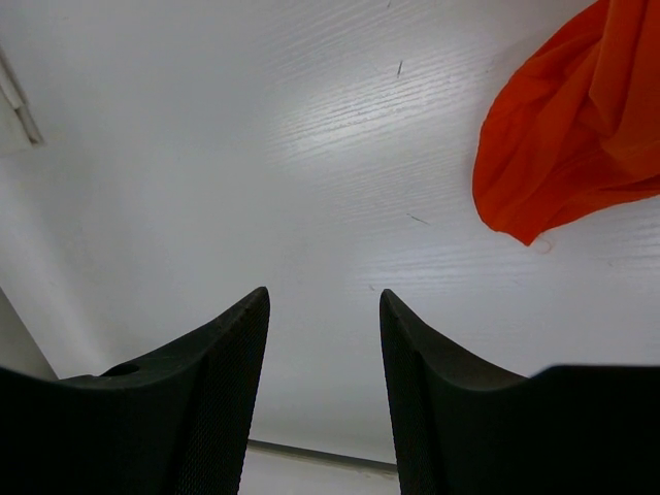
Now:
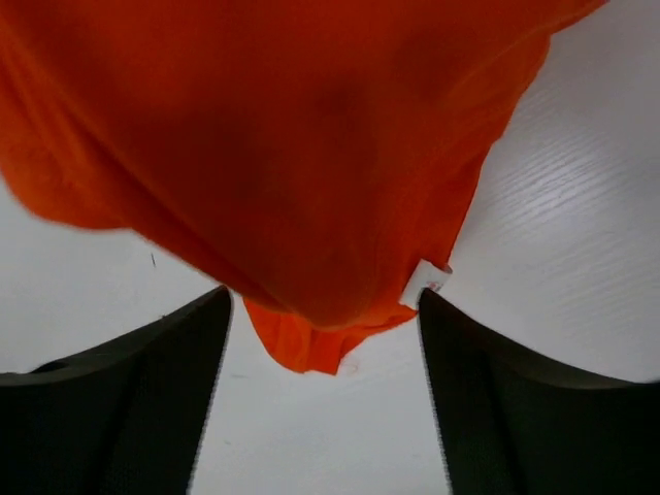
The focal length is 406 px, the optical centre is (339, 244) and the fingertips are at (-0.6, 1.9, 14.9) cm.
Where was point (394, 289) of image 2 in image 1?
out of view
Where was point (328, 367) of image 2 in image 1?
[525, 235]
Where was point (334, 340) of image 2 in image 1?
[554, 202]
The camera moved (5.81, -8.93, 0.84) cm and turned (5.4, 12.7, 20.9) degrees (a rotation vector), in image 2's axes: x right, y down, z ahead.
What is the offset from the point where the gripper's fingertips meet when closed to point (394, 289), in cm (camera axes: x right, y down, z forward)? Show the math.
In image 1: out of view, so can't triangulate
Depth ≈ 16.8 cm
Right of the camera = (x − centre x) × depth ÷ focal length = (394 − 339) × 16.8 ÷ 406 = 2.3 cm
Down from the camera = (y − centre y) × depth ÷ focal length = (289 − 244) × 16.8 ÷ 406 = 1.9 cm
From the fingertips = (right, down, depth) − fingertips = (2.3, 1.9, 16.8) − (-0.6, 1.9, 14.9) = (2.9, 0.0, 1.9) cm
Is that point where the fingertips would close? maybe
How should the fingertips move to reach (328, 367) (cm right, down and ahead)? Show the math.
In image 1: (525, 235)
Lens distortion: small
Corrected for the turn = (525, 235) rotated by (-5.4, -12.7, -20.9) degrees = (419, 226)
Shift in y = 226 − 367 = -141 px
Pixels from centre = 226 − 244 = -18 px
Depth = (focal length × move down − pixels from centre × move ahead) ÷ shift = (406 × (-8.93) − (-18) × 0.84) ÷ (-141) = (-3625.58 − (-15.12)) ÷ (-141) = -3610.46 ÷ (-141) = 25.6 cm
Right of the camera = (x − centre x) × depth ÷ focal length = (328 − 339) × 25.6 ÷ 406 = -0.7 cm
Down from the camera = (y − centre y) × depth ÷ focal length = (367 − 244) × 25.6 ÷ 406 = 7.8 cm
From the fingertips = (right, down, depth) − fingertips = (-0.7, 7.8, 25.6) − (-0.6, 1.9, 14.9) = (-0.1, 5.9, 10.7) cm
Is that point where the fingertips would close? no
